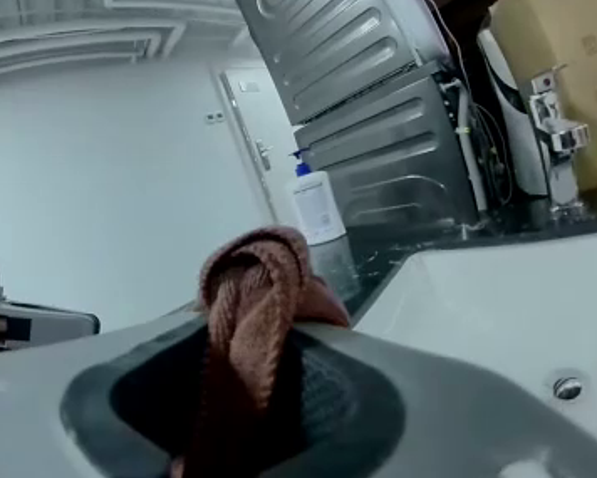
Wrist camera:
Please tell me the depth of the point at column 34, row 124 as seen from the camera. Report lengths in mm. 1130 mm.
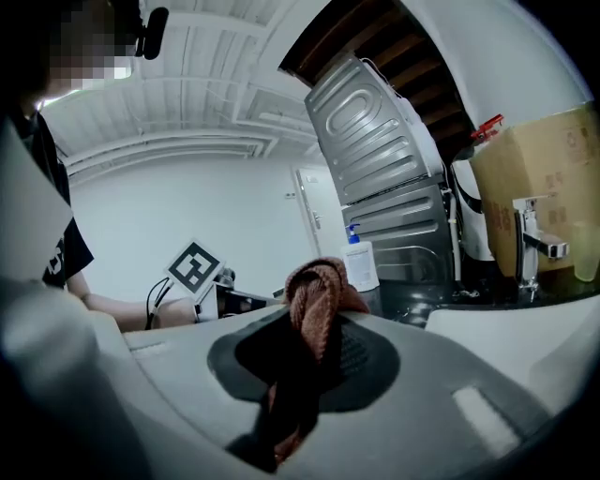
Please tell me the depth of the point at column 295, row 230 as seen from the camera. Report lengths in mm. 2330 mm.
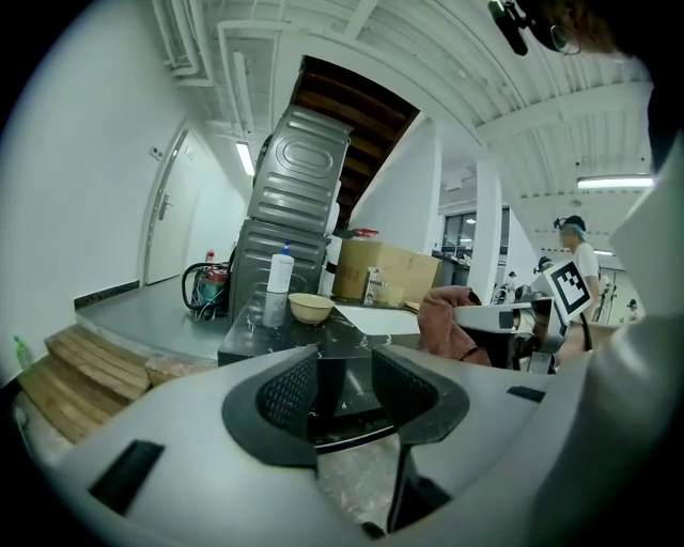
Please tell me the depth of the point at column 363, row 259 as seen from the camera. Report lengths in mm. 961 mm.
